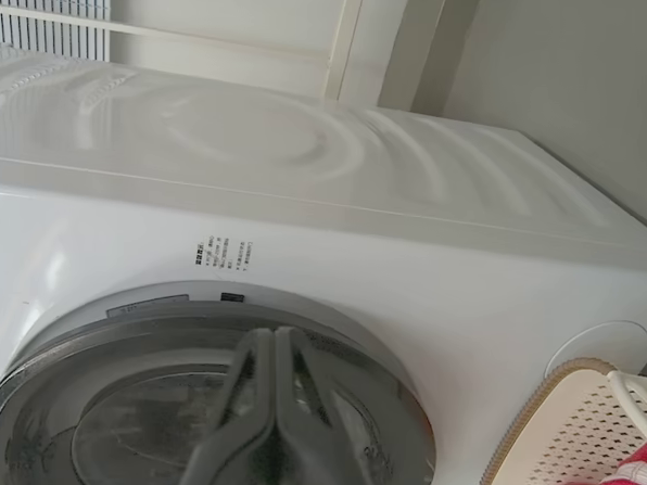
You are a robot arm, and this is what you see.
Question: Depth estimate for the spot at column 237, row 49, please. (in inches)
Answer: The spot at column 237, row 49 sits about 53.7 inches away.

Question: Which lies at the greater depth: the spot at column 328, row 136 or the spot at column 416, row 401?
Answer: It would be the spot at column 328, row 136.

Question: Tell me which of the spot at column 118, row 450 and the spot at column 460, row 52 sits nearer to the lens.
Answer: The spot at column 118, row 450 is closer to the camera.

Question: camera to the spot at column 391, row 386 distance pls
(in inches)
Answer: About 19.3 inches from the camera.

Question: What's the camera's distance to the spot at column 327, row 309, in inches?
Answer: Somewhere near 19.2 inches.

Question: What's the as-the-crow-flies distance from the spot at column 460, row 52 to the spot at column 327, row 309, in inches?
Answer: roughly 35.2 inches

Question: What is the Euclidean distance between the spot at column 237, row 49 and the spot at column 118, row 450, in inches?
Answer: Best guess: 42.0 inches.

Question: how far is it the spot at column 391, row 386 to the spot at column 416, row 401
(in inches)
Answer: They're about 1.4 inches apart.

